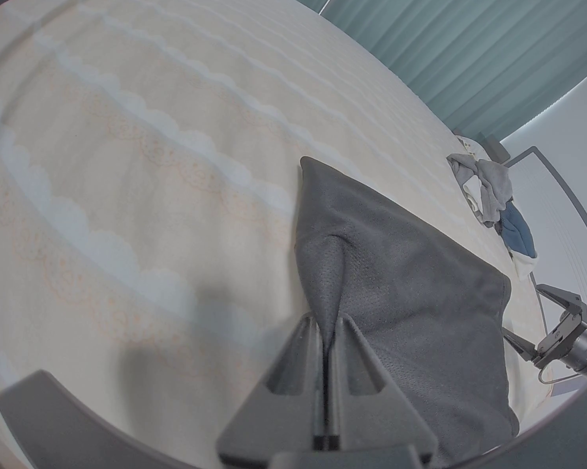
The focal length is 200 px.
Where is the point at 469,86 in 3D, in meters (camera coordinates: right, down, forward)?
(1.218, -1.026, 0.866)

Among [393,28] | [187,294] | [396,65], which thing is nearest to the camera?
[187,294]

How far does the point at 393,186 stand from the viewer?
0.683ft

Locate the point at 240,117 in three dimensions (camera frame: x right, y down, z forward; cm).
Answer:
(-4.2, -8.7, 13.8)

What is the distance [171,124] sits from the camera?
10.7cm

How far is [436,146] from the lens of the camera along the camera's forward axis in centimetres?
43.6

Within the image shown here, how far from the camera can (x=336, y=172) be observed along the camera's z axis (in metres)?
0.150

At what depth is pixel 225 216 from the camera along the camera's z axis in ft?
0.344

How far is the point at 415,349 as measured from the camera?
0.123 m

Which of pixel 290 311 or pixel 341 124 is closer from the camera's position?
pixel 290 311

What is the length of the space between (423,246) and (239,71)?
24.8cm

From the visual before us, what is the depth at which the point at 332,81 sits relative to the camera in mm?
257

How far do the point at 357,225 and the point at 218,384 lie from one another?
12.1 cm

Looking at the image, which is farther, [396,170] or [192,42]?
[396,170]

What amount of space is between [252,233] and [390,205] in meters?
0.127

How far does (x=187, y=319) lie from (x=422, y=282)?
0.173 metres

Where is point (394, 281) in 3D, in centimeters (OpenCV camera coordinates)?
(7.3, 3.6, 13.7)

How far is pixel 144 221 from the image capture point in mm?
84

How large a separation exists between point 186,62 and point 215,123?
0.274 feet

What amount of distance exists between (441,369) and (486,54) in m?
1.782

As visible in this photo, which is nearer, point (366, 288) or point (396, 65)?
point (366, 288)

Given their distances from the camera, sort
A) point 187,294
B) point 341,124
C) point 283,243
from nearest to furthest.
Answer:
point 187,294 → point 283,243 → point 341,124

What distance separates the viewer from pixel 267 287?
101 millimetres
